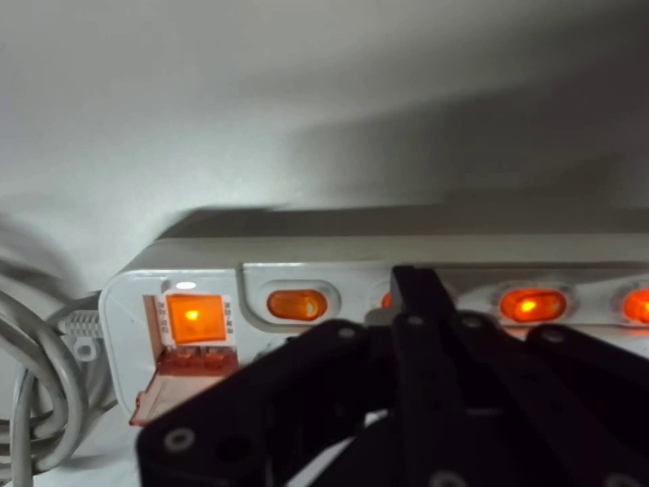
how wide the square orange switch at <197, 320> is in centimetres?

2.1

camera to the square orange switch at <197, 320> distance pls
Answer in centimetres.

18.9

